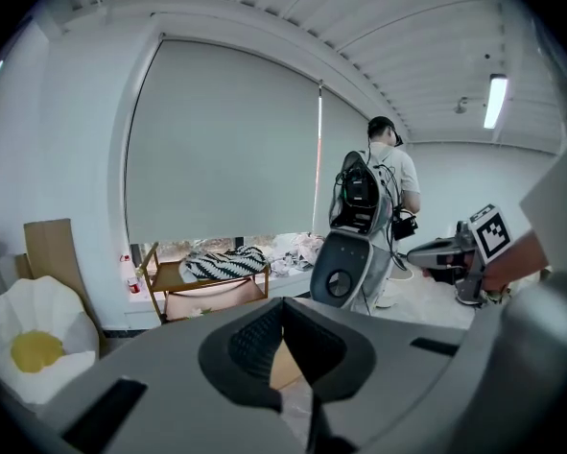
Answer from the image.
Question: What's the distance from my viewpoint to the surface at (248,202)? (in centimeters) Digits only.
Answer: 117.6

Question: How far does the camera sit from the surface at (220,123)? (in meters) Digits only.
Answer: 0.918

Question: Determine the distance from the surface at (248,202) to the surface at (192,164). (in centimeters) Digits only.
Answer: 51.8

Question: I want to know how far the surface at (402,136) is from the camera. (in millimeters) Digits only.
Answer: 2143

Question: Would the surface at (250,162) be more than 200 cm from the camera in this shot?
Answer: no

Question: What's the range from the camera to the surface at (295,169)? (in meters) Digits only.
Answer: 1.351

